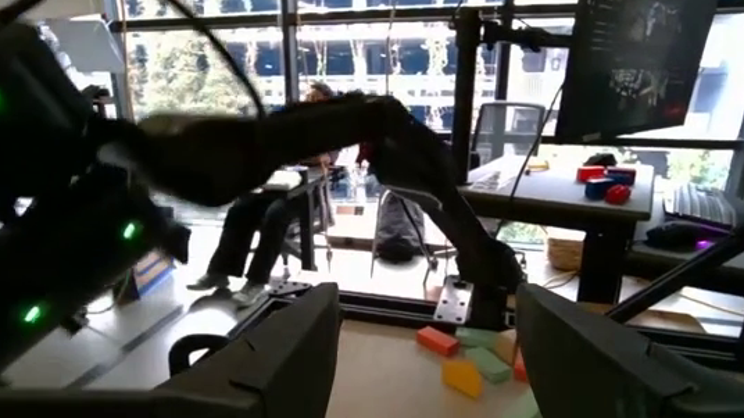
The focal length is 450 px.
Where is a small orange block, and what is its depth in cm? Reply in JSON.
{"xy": [440, 342], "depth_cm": 66.2}
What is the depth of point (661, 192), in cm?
117.6
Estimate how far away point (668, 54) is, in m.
1.019
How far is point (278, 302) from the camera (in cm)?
78.6
